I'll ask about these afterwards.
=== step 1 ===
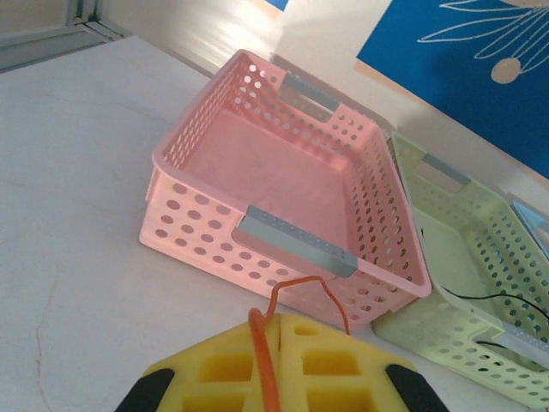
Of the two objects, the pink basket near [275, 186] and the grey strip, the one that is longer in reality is the pink basket.
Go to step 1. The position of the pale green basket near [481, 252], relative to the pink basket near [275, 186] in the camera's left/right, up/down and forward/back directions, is 0.295 m to the right, 0.089 m down and 0.099 m forward.
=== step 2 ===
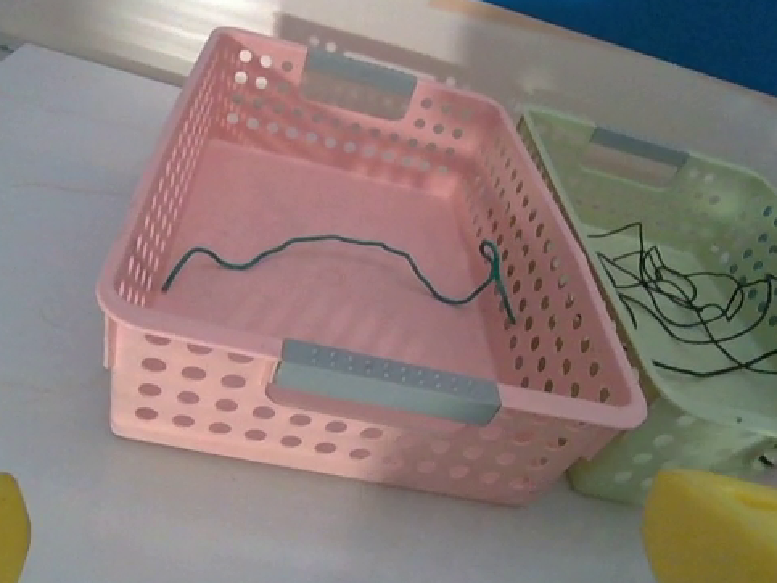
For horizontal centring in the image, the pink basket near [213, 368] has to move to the right.
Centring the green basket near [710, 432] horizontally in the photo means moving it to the left.
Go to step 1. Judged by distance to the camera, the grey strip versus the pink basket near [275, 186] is closer.
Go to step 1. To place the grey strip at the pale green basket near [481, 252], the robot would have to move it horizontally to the right in the image.
